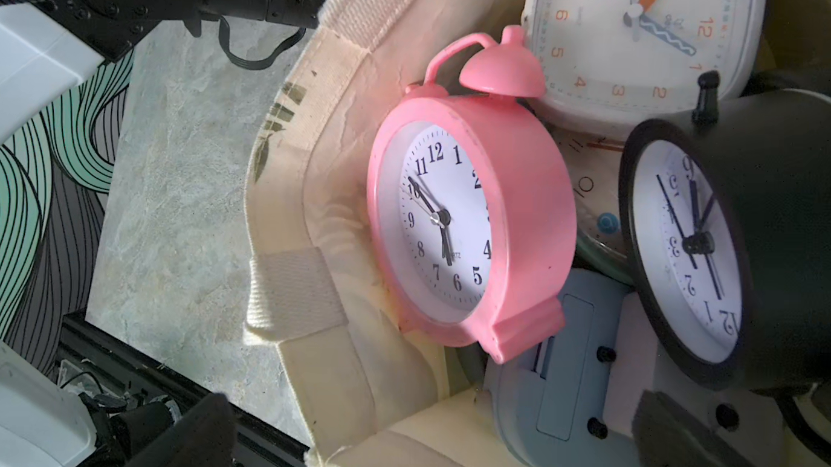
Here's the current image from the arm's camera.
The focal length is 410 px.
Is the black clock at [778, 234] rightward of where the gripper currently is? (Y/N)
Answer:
Y
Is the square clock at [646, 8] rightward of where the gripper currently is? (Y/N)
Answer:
Y
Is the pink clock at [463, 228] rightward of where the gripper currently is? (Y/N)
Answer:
Y
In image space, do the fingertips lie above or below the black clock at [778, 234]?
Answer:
The fingertips appear below the black clock at [778, 234] in the image.
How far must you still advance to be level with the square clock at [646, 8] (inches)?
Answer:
4.8 in from the fingertips.
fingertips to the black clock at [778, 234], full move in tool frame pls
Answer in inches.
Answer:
It's 3.5 in right, 1.2 in up and 1.1 in forward.
